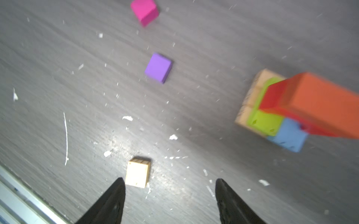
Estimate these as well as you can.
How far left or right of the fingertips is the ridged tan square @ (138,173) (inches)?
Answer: left 1.8
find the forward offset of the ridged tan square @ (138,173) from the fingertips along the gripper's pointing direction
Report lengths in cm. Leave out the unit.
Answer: 6.0
